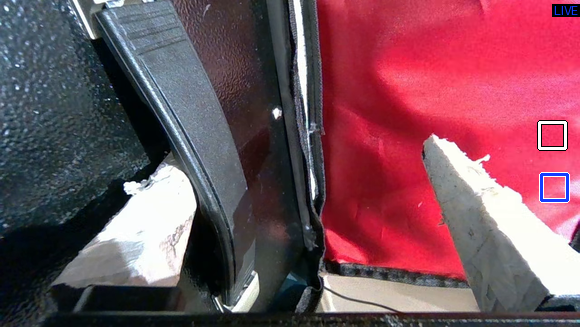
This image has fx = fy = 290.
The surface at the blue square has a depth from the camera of 206 mm.
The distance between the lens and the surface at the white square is 189 mm.
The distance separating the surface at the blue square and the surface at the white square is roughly 43 mm.
